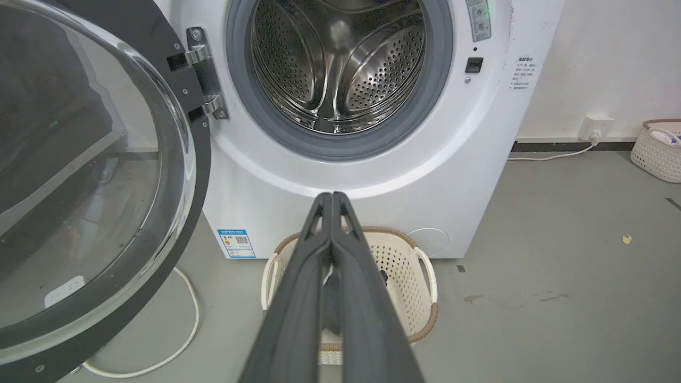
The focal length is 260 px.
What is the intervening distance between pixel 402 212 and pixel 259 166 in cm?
30.5

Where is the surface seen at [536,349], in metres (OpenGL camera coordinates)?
(0.400, -0.328, -0.500)

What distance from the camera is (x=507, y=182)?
911mm

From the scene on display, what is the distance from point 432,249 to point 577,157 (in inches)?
34.71

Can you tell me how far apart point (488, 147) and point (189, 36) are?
1.660 ft

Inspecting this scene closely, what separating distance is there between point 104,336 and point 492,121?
0.624 metres

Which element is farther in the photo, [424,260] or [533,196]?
[533,196]

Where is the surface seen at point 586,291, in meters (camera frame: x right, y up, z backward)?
(0.591, -0.249, -0.587)

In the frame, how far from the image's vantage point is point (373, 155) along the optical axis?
1.585 feet

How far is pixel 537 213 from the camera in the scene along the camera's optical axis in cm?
79.1

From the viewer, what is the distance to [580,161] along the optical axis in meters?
0.986

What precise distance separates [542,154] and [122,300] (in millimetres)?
1325

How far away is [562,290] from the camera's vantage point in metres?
0.592

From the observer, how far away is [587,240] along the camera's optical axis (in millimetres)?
697

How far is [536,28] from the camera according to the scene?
33.1 centimetres

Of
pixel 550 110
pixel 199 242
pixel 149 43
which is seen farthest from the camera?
pixel 550 110

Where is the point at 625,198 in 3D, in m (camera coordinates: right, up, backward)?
(0.969, -0.038, -0.817)

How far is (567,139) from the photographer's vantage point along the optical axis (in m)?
1.001

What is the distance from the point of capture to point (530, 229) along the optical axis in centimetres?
74.3

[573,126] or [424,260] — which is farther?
[573,126]

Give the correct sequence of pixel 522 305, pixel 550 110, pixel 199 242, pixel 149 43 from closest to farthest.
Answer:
pixel 149 43, pixel 522 305, pixel 199 242, pixel 550 110

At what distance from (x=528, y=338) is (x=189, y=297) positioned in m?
0.763

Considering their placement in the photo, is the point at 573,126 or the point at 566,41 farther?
the point at 573,126
